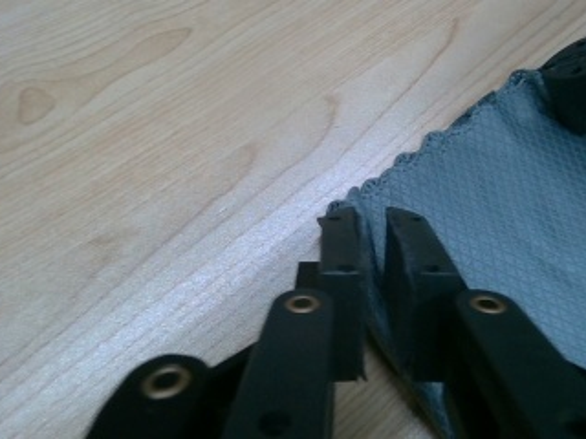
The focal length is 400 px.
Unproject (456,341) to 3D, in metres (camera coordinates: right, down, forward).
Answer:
(0.027, 0.020, 0.062)

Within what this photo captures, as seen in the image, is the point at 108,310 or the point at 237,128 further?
the point at 237,128

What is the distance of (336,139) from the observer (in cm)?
13.0

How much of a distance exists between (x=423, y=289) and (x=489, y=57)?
11.7 centimetres

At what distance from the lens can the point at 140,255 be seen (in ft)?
0.38

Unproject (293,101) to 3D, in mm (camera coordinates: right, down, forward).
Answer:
(1, -40, 137)

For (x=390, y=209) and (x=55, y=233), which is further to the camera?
(x=55, y=233)

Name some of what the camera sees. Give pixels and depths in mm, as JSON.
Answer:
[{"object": "cloth", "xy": [530, 229], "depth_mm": 100}]

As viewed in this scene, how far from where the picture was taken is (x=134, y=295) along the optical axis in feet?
0.36

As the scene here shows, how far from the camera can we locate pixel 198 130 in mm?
133

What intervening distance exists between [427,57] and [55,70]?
13.2 cm

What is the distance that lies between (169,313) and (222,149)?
53 millimetres

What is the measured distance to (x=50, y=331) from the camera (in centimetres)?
10.8

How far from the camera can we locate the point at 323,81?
140 millimetres

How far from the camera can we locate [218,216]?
4.72 inches

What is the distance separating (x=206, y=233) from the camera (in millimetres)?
118

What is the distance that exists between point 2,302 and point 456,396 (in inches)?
4.48

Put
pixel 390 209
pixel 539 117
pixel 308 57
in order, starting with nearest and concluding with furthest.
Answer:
1. pixel 390 209
2. pixel 539 117
3. pixel 308 57
